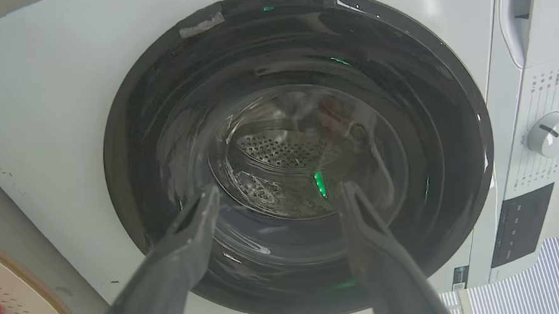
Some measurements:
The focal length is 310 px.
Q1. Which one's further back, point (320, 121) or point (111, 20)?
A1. Point (320, 121).

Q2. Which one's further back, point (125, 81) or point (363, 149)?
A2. Point (363, 149).

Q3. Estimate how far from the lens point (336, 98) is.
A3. Roughly 38.1 centimetres.

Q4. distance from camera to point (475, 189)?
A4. Roughly 38.2 centimetres.

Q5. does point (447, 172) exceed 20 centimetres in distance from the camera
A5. Yep.

